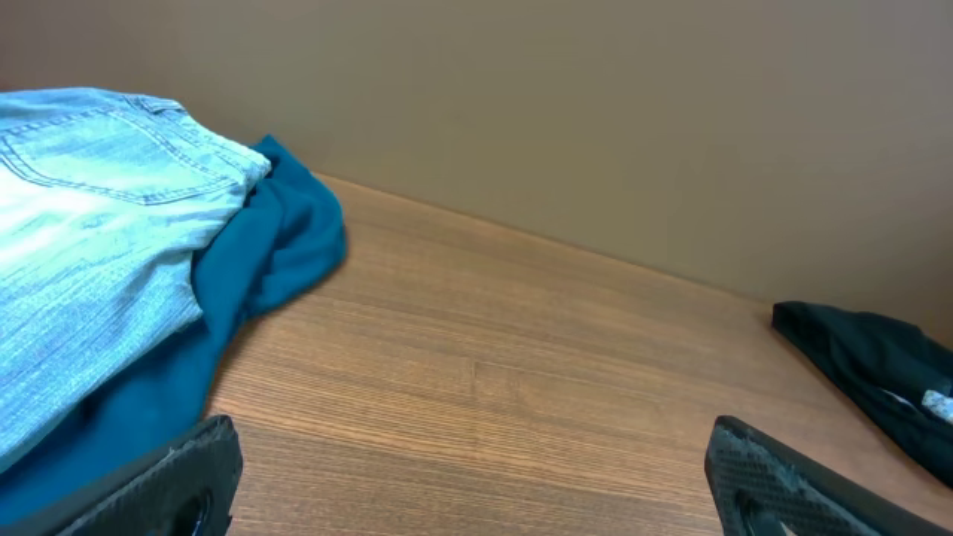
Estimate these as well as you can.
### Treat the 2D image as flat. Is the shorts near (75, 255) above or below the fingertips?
The shorts near (75, 255) appears above the fingertips in the 2D image.

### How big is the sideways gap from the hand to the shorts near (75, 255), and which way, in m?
Around 0.225 m to the left.

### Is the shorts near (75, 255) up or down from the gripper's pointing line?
You'd move down.

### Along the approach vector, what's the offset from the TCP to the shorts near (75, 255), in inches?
About 6.8 in.

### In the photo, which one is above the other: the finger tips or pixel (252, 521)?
The finger tips appear above pixel (252, 521) in the photo.

